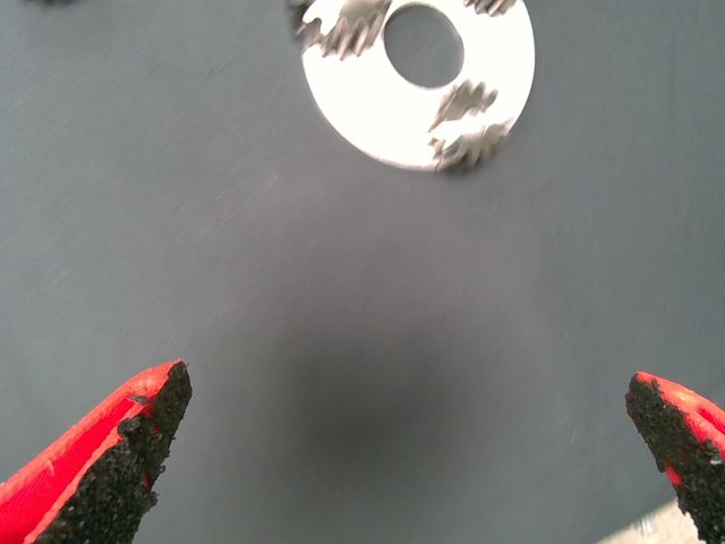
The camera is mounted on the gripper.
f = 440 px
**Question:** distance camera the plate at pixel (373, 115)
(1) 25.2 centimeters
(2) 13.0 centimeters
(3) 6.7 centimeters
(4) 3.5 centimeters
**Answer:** (1) 25.2 centimeters

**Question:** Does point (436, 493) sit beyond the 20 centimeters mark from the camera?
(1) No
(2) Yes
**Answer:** (2) Yes

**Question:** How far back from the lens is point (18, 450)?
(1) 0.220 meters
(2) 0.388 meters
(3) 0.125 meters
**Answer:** (1) 0.220 meters

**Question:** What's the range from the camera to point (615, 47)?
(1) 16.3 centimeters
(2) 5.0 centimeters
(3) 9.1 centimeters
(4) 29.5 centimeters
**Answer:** (4) 29.5 centimeters

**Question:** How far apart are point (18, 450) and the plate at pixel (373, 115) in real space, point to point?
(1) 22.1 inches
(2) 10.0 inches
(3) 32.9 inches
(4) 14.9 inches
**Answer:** (2) 10.0 inches

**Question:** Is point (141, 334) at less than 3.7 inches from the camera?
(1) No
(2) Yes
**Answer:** (1) No

